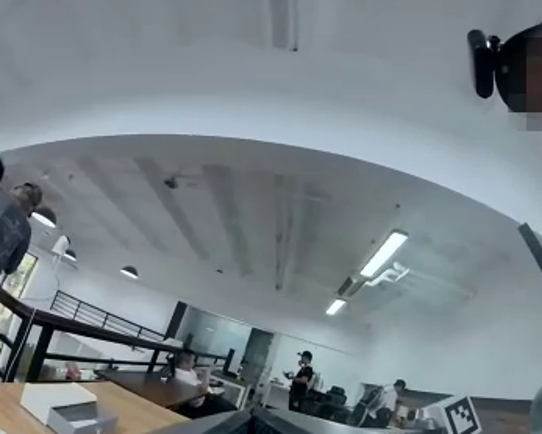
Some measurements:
Kindly provide the distance between point (x=427, y=378) and the box @ (x=72, y=411). -> 4.429 m
Estimate the camera's range to the box @ (x=72, y=411). -> 0.422 m
how far away is point (x=46, y=411) from point (x=360, y=217) -> 3.648 m
camera to point (x=113, y=384) distance pls -> 0.952 m
